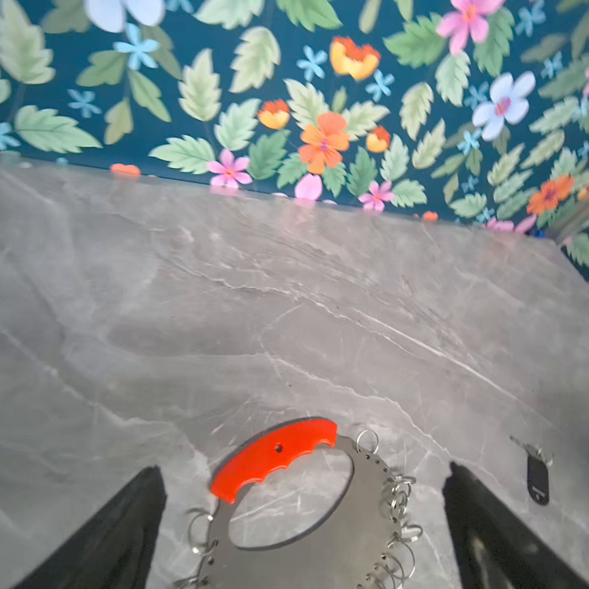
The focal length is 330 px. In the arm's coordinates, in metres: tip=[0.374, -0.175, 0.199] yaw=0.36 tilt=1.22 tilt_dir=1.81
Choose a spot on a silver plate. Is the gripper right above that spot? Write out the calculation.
Silver plate: pixel (328, 559)
Spot straight below the gripper: (219, 562)
Offset right in the picture ≈ 0.079 m
Offset up in the picture ≈ 0.003 m
Picture right, in the arm's axes = (cos(yaw), sin(yaw)) = (cos(0.36), sin(0.36)) = (0.936, 0.352)
Picture up, in the arm's axes = (-sin(yaw), cos(yaw)) = (-0.352, 0.936)
Move = offset right · picture right + offset up · picture up = 0.079 · (0.936, 0.352) + 0.003 · (-0.352, 0.936) = (0.073, 0.031) m
New position = tip + move = (0.374, -0.175) + (0.073, 0.031) = (0.447, -0.144) m
Length of the move = √(0.073² + 0.031²) = 0.079 m
Lined up (within 0.02 m)? 0.079 ≥ 0.02, so no
